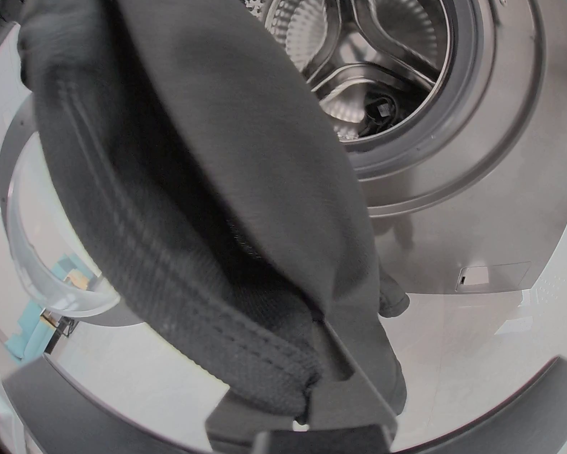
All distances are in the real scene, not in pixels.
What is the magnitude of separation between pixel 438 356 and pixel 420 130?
14.01 inches

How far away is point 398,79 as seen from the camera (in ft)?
0.934

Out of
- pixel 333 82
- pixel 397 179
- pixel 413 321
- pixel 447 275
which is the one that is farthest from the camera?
pixel 333 82

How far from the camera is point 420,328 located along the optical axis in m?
0.275

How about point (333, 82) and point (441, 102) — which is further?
point (333, 82)

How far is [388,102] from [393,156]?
140 millimetres

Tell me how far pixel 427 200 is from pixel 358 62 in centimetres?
35.1

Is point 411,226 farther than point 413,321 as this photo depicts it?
No

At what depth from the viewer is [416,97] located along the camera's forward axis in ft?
0.945

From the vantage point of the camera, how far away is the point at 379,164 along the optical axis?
186 millimetres

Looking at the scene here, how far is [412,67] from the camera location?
25.2 cm

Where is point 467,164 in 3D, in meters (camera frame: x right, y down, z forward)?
(0.188, -0.060, 0.132)

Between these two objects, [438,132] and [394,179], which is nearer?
[438,132]

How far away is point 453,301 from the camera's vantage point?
0.267 meters

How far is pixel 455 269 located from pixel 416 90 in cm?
37.0

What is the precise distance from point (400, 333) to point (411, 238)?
0.202 meters

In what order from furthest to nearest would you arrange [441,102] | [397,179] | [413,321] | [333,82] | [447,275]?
[333,82]
[413,321]
[447,275]
[397,179]
[441,102]

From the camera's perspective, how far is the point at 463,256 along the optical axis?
203 millimetres

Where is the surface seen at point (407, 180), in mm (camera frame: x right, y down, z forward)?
(142, -51, 183)

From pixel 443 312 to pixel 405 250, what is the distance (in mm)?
175

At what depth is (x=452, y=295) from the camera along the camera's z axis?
0.902 ft

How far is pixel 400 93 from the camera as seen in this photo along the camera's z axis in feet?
0.996

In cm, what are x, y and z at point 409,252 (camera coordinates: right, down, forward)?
(19.2, 4.3, 25.2)
